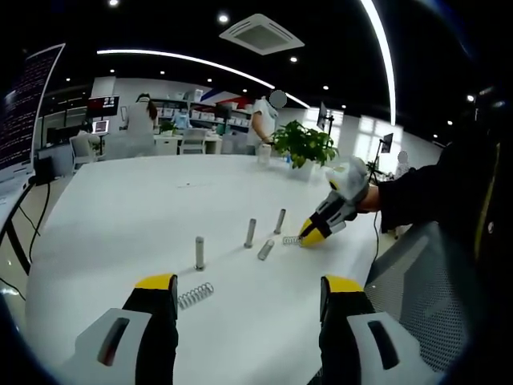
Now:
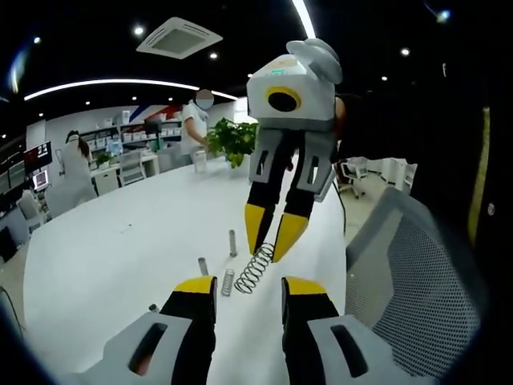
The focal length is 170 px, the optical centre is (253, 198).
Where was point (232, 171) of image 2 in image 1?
[292, 171]
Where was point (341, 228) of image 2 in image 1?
[375, 246]
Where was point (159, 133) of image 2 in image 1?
[227, 119]
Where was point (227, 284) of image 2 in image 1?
[265, 252]
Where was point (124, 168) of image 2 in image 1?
[186, 141]
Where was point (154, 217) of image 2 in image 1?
[212, 185]
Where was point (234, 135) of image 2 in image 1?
[302, 138]
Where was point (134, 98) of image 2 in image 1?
[209, 80]
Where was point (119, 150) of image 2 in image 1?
[185, 124]
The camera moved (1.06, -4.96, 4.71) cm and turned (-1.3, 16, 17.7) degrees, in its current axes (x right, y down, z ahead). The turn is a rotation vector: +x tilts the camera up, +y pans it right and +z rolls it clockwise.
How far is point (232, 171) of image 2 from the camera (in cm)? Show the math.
Same point in image 1: (292, 171)
Lens distortion: small
Without the rotation = (292, 171) rotated by (1.3, -16, -17.7) degrees = (234, 164)
Shift in y = 164 - 171 = -7 px, too small to triangulate
Depth by eye ≈ 98.7 cm
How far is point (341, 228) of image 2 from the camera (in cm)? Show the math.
Same point in image 1: (375, 246)
Lens distortion: too large to triangulate
Depth by eye ≈ 40.9 cm
